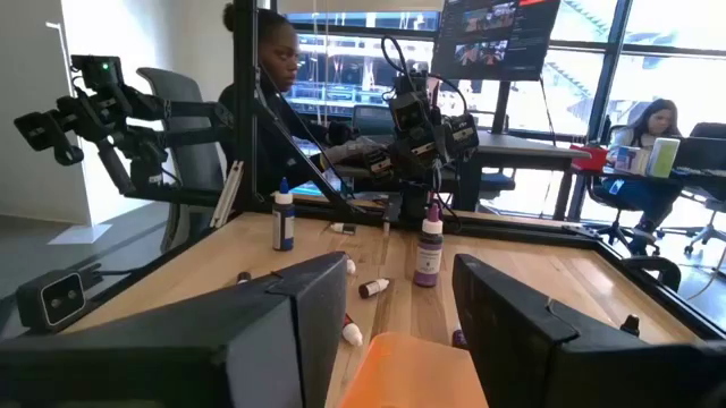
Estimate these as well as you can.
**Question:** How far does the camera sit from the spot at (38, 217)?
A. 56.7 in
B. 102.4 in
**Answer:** B

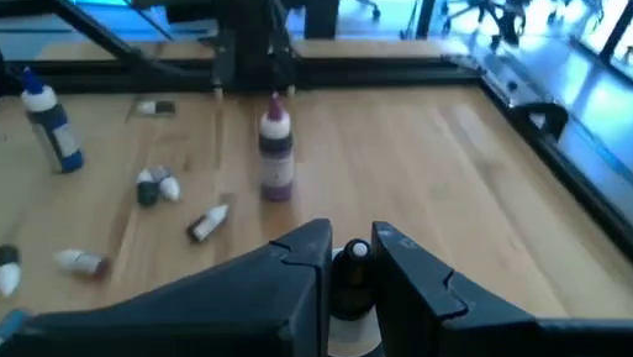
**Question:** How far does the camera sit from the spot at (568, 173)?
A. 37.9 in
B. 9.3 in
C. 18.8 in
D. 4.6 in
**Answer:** C

